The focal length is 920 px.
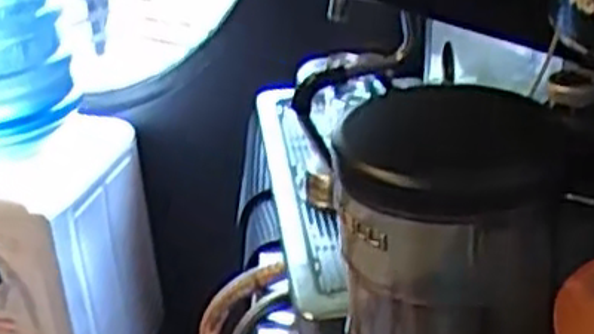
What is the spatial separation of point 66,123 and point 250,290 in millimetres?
561

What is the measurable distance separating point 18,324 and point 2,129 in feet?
1.154

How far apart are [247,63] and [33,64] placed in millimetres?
303

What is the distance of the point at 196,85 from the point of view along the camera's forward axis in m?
1.506

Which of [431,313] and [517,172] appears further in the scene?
[431,313]

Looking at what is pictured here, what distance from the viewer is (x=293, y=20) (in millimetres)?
1152

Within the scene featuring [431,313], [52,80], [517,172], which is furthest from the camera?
[52,80]

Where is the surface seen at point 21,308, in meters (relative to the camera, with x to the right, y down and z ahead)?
(-0.434, 0.221, 1.460)

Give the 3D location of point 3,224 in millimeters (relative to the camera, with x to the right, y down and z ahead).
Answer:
(-419, 82, 1321)

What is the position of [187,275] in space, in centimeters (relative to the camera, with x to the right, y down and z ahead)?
(-20.5, 20.3, 173.5)

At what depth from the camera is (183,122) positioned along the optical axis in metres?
1.573

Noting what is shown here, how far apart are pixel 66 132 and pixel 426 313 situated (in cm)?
103.3

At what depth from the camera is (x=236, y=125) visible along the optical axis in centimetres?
144.0

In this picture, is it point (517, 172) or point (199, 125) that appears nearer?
point (517, 172)

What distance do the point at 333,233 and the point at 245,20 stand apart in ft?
2.010

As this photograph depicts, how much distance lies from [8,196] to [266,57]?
41.9 cm

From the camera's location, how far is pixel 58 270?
4.378 ft

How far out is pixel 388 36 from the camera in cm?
90.7

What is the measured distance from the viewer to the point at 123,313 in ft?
5.128

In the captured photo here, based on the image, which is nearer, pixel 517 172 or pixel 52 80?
pixel 517 172

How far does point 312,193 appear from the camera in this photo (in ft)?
2.579

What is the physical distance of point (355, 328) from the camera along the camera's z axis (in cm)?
53.4

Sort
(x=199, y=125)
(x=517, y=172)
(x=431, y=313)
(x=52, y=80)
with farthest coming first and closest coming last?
(x=199, y=125), (x=52, y=80), (x=431, y=313), (x=517, y=172)
